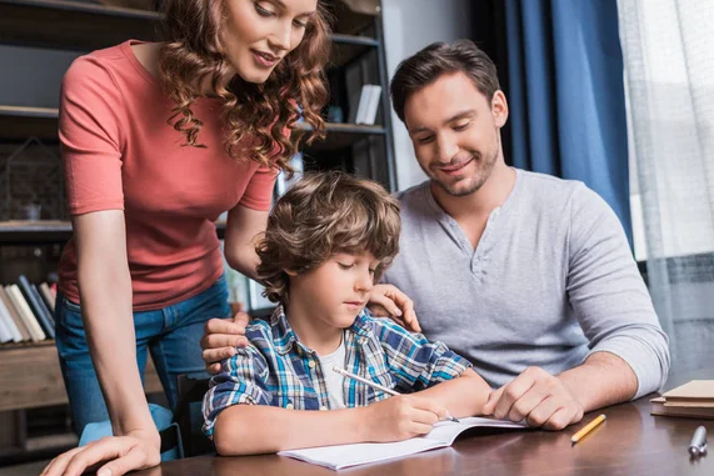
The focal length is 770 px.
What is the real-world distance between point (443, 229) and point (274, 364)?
567 mm

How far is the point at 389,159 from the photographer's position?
3324mm

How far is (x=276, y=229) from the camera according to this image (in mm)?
1266

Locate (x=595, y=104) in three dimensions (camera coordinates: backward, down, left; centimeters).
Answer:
(-256, -45, -80)

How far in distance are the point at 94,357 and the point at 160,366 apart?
20.9 inches

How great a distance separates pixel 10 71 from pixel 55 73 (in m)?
0.18

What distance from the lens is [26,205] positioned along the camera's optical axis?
3.35 metres

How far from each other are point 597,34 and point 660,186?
57cm

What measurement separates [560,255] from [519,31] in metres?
1.65

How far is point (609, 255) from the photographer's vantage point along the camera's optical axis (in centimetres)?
141

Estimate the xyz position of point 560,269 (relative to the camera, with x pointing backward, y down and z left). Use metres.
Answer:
(-1.47, 0.06, -0.39)

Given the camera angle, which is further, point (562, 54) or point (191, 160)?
point (562, 54)

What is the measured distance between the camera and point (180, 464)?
917 millimetres

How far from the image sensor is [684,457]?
78cm

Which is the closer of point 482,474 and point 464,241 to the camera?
point 482,474

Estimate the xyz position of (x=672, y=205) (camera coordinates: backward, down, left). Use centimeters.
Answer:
(-234, -10, -96)

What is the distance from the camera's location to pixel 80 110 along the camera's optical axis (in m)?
1.19

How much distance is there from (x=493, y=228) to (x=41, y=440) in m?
2.83

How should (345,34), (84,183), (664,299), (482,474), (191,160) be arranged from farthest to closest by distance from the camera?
(345,34), (664,299), (191,160), (84,183), (482,474)

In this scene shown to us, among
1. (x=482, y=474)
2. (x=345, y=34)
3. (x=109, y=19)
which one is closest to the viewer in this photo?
(x=482, y=474)

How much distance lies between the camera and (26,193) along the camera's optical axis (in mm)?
3352

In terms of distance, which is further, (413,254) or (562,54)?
(562,54)

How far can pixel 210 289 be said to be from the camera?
5.24 ft
